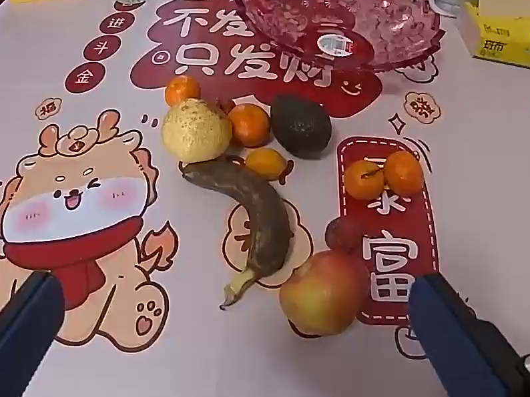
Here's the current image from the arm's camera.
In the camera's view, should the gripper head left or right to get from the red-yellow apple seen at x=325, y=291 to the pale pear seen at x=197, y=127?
left

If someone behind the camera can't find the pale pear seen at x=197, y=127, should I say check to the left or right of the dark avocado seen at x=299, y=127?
left

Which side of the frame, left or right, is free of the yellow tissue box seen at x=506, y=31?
left

